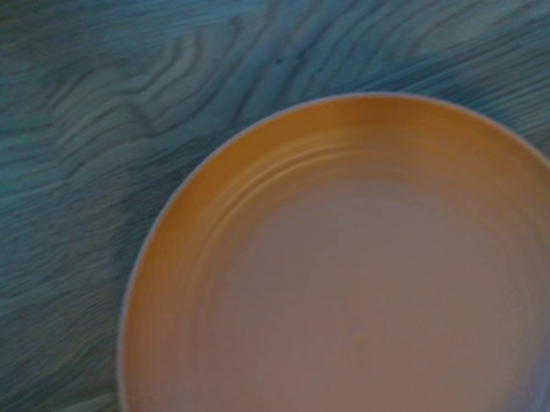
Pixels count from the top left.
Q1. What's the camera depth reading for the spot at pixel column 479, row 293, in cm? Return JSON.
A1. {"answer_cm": 22.8}

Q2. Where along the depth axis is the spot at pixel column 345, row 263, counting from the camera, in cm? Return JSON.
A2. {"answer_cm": 23.5}

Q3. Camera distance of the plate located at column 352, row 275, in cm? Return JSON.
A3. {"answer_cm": 23.5}

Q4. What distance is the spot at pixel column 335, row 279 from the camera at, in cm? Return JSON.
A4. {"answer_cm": 23.5}

